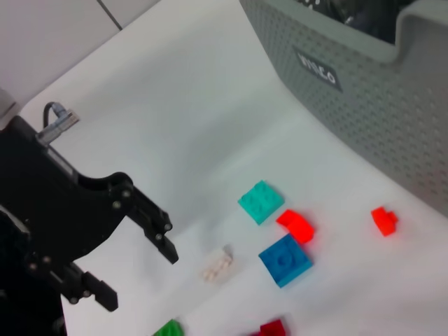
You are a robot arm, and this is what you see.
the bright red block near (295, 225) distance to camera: 34.4 cm
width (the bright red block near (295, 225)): 1.7 cm
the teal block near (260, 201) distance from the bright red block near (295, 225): 4.9 cm
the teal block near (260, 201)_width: 3.4 cm
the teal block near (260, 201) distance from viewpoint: 38.2 cm
